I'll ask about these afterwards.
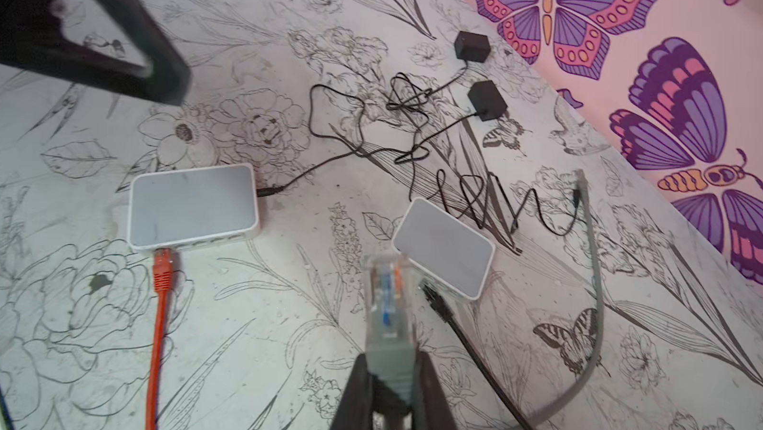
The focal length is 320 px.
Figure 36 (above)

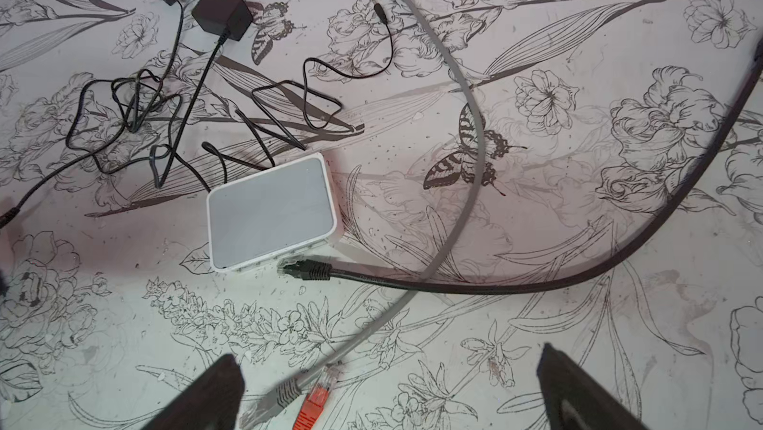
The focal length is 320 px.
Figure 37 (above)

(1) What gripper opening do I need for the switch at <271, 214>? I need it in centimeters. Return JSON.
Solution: {"result_cm": 7.1}
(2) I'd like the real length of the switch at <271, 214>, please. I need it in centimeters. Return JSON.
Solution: {"result_cm": 10.4}
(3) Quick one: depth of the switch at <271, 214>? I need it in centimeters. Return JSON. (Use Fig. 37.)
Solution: {"result_cm": 25.9}
